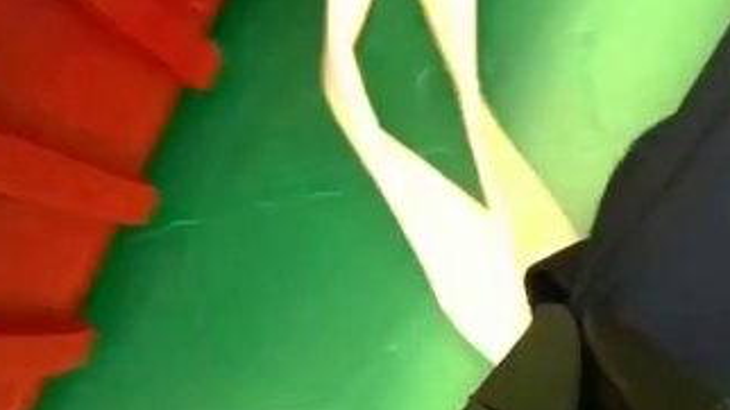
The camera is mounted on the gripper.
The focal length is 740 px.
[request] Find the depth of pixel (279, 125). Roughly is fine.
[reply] Approximately 17 cm.
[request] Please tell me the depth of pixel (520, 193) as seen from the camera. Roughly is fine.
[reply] Its depth is about 15 cm.
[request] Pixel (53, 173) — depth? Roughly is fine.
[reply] Around 13 cm.
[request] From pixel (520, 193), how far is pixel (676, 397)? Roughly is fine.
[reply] It's about 8 cm.
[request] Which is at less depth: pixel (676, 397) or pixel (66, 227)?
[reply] Looks like pixel (676, 397).
